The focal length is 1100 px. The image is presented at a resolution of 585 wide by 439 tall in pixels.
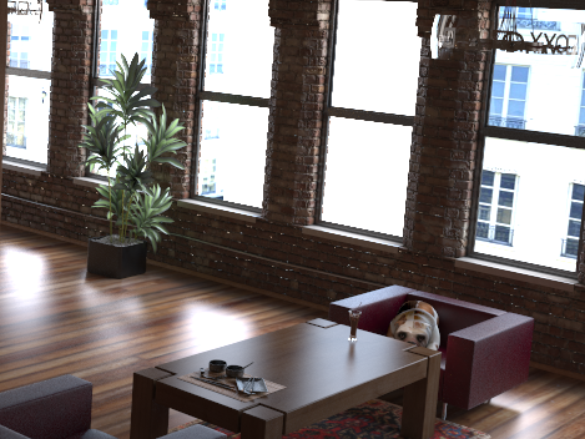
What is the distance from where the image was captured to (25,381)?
7.24m

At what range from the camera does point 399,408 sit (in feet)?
24.1

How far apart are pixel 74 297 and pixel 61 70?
9.86 ft

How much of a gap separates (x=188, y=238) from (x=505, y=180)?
3170 mm

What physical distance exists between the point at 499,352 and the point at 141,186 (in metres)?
4.00

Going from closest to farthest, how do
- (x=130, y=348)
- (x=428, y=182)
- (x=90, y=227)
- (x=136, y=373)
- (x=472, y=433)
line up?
(x=136, y=373)
(x=472, y=433)
(x=130, y=348)
(x=428, y=182)
(x=90, y=227)

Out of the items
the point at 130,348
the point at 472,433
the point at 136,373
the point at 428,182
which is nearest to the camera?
the point at 136,373

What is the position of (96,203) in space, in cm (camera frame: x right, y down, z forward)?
(-188, -15, 1047)

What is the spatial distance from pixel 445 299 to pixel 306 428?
1.63 m

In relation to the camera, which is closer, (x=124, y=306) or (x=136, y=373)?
(x=136, y=373)

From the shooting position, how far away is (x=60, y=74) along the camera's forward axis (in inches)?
446

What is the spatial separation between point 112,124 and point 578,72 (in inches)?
167

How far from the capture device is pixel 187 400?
572cm

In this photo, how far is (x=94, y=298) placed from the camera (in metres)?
9.39

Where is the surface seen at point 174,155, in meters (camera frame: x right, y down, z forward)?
(-1.14, -0.62, 10.54)

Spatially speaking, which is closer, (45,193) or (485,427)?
(485,427)

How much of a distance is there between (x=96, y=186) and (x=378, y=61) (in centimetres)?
344

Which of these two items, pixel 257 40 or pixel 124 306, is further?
pixel 257 40

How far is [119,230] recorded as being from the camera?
11057mm

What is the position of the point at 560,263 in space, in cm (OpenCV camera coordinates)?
(199, 32, 857)

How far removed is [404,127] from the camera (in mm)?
9221

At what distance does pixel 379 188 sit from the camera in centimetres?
942

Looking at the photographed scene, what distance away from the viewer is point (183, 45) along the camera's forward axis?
10.4 m
